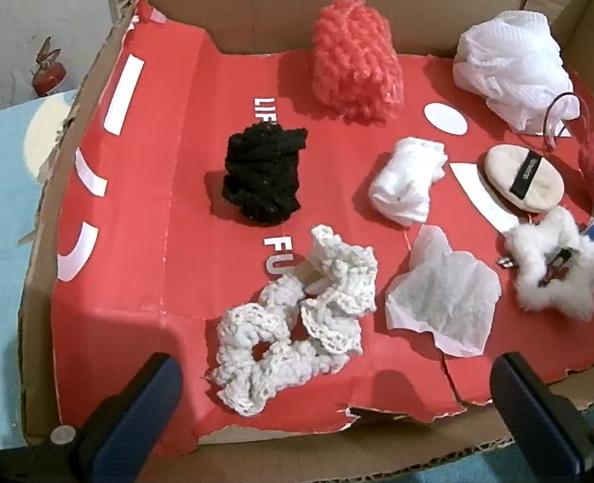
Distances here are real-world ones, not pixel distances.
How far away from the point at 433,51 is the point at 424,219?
0.177 meters

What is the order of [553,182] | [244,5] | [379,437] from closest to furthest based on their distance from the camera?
1. [379,437]
2. [553,182]
3. [244,5]

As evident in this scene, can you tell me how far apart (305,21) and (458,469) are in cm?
28.1

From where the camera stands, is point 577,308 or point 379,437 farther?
point 577,308

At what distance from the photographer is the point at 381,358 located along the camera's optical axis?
14.8 cm

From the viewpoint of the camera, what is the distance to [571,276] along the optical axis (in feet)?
0.512

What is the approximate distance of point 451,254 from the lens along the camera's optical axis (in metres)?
0.154

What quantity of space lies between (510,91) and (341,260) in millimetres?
172

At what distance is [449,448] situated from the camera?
0.100 meters

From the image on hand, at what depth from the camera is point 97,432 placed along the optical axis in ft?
0.225

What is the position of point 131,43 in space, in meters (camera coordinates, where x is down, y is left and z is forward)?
(-0.113, 0.098, 0.181)

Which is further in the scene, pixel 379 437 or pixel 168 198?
pixel 168 198

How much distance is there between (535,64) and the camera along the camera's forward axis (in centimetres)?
18.7

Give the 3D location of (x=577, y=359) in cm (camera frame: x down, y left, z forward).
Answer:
(6.0, -14.0, 14.5)

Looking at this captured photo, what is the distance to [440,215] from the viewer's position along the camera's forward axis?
0.607 ft

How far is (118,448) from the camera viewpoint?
0.227 feet

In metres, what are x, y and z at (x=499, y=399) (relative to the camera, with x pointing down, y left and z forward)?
(0.046, -0.057, 0.089)

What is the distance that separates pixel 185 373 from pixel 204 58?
0.192 meters

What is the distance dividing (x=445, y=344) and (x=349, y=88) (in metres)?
0.142

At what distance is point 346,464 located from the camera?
101 millimetres

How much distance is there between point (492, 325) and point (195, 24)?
0.260 m

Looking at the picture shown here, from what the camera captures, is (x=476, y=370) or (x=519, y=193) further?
(x=519, y=193)

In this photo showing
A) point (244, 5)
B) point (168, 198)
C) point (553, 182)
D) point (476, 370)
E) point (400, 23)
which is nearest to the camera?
point (476, 370)
